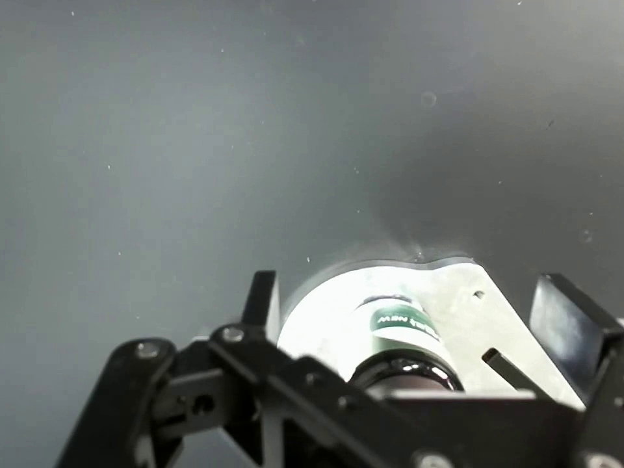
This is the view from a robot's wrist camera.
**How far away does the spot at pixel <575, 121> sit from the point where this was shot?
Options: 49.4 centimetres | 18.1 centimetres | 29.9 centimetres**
29.9 centimetres

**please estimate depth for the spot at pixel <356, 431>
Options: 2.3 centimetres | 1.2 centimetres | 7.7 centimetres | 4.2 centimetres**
7.7 centimetres

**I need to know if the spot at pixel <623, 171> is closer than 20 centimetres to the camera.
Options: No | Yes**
No

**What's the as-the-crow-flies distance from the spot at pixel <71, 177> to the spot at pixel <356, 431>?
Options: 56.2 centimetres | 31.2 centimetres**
31.2 centimetres

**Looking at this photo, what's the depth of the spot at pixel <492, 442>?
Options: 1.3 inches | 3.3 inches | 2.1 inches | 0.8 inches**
3.3 inches

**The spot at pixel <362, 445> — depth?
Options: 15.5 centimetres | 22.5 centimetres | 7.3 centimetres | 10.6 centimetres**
7.3 centimetres

